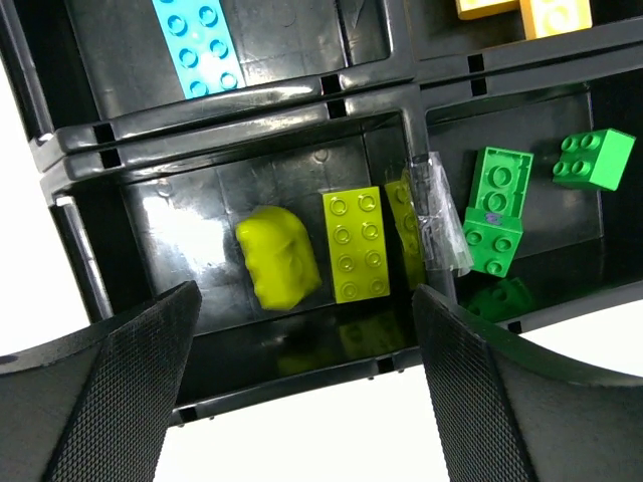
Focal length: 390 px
Operator: Mirror the photo across its vertical centre line. From the cyan brick at pixel (198, 45), which way is the flat lime brick at pixel (355, 244) now, right or left? Answer in JSON.
Robot: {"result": "left"}
Operator: If I drag the flat lime brick at pixel (355, 244) straight away from the cyan brick at pixel (198, 45), which way does it move in the image, left or right? Answer in JSON.
Robot: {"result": "right"}
Operator: If you crop this photo a little at a time from the top edge, which of the cyan brick at pixel (198, 45) or the flat lime brick at pixel (355, 244) gets cut off first? Answer in JSON.
Robot: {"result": "the cyan brick"}
